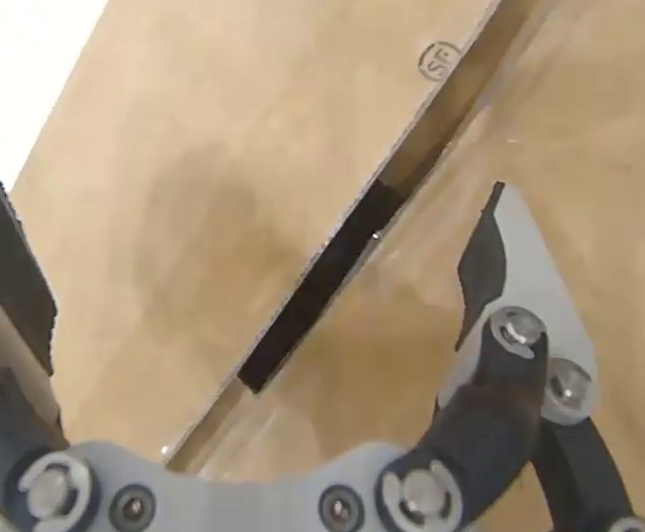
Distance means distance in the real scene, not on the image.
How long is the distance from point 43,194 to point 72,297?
4.0 centimetres

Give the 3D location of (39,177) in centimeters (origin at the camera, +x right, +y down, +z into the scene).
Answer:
(-10.6, -3.1, 17.0)

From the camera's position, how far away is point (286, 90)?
0.431 ft

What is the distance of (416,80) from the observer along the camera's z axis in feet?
0.392

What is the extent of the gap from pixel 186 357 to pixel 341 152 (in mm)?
77

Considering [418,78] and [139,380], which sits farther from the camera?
[139,380]

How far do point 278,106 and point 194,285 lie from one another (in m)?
0.059

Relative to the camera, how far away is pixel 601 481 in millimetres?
89

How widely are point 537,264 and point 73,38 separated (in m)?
0.411

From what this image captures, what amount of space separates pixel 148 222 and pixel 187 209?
0.053ft

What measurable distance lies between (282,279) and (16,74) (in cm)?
41.2

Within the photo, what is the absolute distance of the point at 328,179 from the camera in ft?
0.428

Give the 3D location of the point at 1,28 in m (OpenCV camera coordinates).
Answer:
(-0.307, -0.222, 0.396)

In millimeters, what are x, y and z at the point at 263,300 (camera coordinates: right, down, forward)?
(-16, 10, 141)

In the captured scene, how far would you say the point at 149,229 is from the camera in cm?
15.3

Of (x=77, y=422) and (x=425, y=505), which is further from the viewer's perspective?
(x=77, y=422)

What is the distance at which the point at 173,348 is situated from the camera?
0.505 ft

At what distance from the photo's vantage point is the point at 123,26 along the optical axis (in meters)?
0.149

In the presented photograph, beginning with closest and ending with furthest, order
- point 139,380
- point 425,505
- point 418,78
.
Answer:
point 425,505
point 418,78
point 139,380

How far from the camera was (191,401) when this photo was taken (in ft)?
0.506

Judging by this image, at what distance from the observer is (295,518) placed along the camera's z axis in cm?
6.8

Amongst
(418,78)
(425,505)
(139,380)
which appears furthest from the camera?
(139,380)
